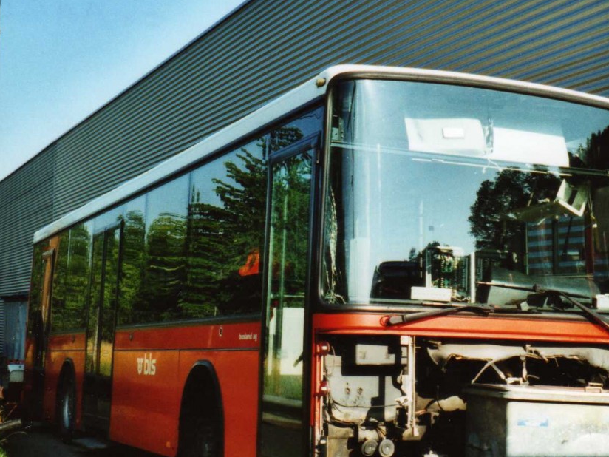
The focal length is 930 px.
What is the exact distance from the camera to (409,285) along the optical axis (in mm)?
5927

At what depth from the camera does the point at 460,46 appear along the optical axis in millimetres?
12828

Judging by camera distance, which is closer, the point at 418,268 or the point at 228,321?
the point at 418,268

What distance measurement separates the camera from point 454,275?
6096 mm

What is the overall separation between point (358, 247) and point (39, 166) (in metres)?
35.9

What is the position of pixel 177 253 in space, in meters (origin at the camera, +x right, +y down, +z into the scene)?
(-1.28, 0.25, 9.46)

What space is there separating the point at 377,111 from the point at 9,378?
1490cm

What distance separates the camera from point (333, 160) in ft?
19.6

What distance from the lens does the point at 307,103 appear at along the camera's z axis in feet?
21.1

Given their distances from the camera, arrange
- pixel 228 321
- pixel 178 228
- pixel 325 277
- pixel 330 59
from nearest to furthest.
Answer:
1. pixel 325 277
2. pixel 228 321
3. pixel 178 228
4. pixel 330 59

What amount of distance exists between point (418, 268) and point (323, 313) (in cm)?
70

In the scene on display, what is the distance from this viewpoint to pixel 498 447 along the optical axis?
5.30m

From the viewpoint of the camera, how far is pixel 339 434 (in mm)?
5781

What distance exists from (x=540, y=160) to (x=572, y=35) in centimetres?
457

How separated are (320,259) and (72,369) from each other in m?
8.96

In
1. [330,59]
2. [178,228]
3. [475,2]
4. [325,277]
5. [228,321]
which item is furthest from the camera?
[330,59]

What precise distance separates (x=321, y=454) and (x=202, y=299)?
3069 millimetres

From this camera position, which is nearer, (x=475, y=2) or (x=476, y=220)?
(x=476, y=220)

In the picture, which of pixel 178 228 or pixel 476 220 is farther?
pixel 178 228

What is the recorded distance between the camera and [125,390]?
10.8 metres

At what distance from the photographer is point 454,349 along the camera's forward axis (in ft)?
19.7

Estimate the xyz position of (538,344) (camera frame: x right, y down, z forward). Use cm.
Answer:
(159, 79, 625)

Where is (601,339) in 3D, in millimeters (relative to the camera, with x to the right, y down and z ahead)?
(2068, 774, 6364)
